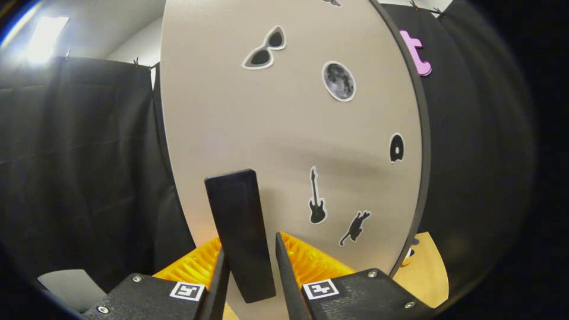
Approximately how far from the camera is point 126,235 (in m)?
0.698

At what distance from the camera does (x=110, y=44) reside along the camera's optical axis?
1105 millimetres

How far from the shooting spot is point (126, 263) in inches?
24.69

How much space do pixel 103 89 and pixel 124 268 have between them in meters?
1.149

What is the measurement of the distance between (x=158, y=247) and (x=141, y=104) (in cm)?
100.9

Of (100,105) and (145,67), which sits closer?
(100,105)

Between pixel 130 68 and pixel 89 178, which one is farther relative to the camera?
pixel 130 68

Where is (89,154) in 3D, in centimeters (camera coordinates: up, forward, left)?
(2.0, 58.3, 92.9)

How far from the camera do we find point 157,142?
0.988 m

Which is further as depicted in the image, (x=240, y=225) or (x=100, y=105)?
(x=100, y=105)

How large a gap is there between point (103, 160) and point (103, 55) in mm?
1927

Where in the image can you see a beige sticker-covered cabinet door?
(252, 123)

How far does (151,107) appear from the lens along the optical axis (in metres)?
0.964

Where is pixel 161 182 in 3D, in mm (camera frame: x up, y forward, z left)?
(-160, 972, 715)

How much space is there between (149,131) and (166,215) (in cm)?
59.5

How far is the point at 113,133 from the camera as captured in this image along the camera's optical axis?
0.724m

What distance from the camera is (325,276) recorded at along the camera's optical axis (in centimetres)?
8.5

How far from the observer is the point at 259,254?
0.123 metres
